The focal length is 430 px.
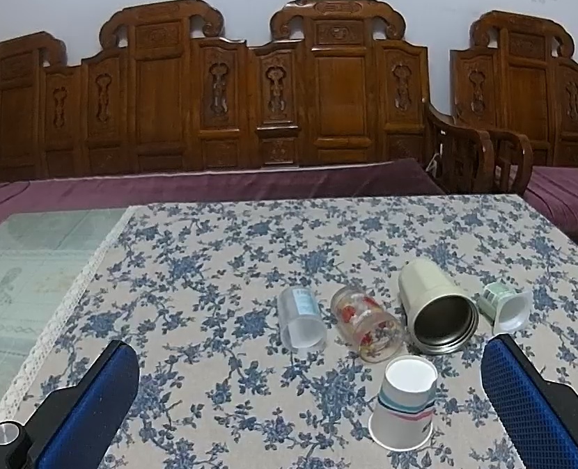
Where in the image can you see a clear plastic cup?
(300, 321)

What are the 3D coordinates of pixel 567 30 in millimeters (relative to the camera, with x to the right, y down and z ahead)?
(1226, -900, 1447)

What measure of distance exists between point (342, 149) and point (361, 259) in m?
0.934

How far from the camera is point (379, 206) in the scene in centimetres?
96.4

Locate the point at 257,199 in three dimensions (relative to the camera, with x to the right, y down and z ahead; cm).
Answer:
(-9.9, -10.9, 133.6)

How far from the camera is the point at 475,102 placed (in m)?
1.563

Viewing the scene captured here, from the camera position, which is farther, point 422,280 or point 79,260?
point 79,260

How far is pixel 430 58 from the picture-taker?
155.9 centimetres

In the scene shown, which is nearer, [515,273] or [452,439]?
[452,439]

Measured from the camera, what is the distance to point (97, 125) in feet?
5.249

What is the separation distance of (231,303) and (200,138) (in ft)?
3.612

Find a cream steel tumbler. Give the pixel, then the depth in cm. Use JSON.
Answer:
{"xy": [436, 316], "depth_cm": 53.9}

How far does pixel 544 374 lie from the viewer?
46.1cm

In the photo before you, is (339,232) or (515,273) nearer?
(515,273)

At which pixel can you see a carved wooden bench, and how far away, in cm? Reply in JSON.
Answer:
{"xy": [201, 124], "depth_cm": 159.8}

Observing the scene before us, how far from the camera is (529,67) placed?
1.502 metres

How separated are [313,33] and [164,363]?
54.20 inches

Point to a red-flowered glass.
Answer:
(368, 324)

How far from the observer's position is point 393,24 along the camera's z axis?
148.1 centimetres

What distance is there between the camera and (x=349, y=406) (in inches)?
18.01

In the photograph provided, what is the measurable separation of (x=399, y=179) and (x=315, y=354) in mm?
1016

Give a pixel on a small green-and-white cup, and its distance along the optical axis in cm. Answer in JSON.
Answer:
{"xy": [505, 305], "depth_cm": 53.3}
